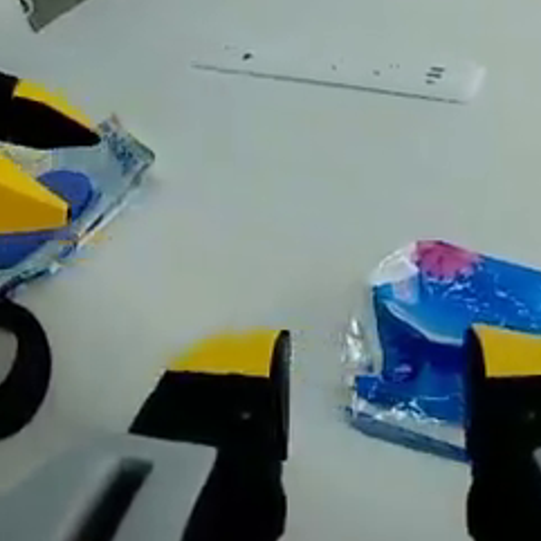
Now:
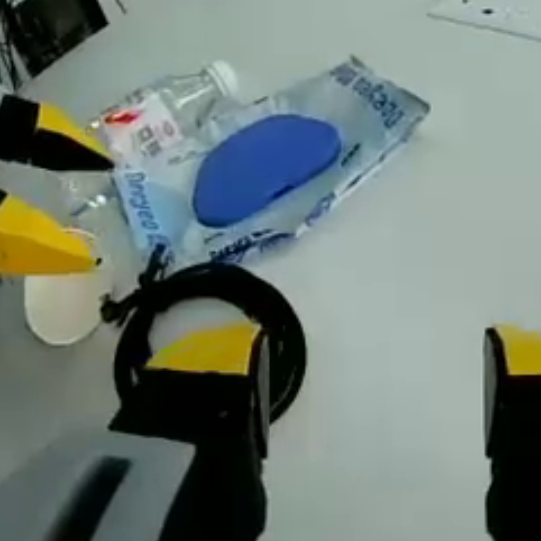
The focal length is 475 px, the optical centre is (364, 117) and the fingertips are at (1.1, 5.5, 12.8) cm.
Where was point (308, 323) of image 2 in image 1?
[56, 349]
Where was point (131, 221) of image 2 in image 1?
out of view
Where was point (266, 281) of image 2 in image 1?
[30, 312]
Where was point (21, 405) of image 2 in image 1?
out of view
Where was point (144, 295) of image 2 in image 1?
out of view
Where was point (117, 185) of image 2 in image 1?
out of view
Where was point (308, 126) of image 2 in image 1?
[72, 178]
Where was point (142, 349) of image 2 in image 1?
out of view
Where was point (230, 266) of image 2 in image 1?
[7, 299]
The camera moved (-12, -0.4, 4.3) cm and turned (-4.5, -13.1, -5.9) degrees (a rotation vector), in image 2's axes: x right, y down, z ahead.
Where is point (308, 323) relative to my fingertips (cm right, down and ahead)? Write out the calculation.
Match in image 1: (56, 349)
Lens distortion: too large to triangulate
Depth by eye ≈ 23.2 cm
Right of the camera ≈ -3.0 cm
Down from the camera ≈ 10.8 cm
Offset = (right, down, depth) - fingertips = (-3.0, 10.8, 23.2) - (1.1, 5.5, 12.8) = (-4.1, 5.3, 10.4) cm
Is that point where the fingertips would close? no
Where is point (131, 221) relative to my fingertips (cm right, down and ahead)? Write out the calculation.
Match in image 1: out of view, so can't triangulate
Depth by eye ≈ 28.0 cm
Right of the camera ≈ -15.4 cm
Down from the camera ≈ 6.8 cm
Offset = (right, down, depth) - fingertips = (-15.4, 6.8, 28.0) - (1.1, 5.5, 12.8) = (-16.5, 1.3, 15.2) cm
Is that point where the fingertips would close? no
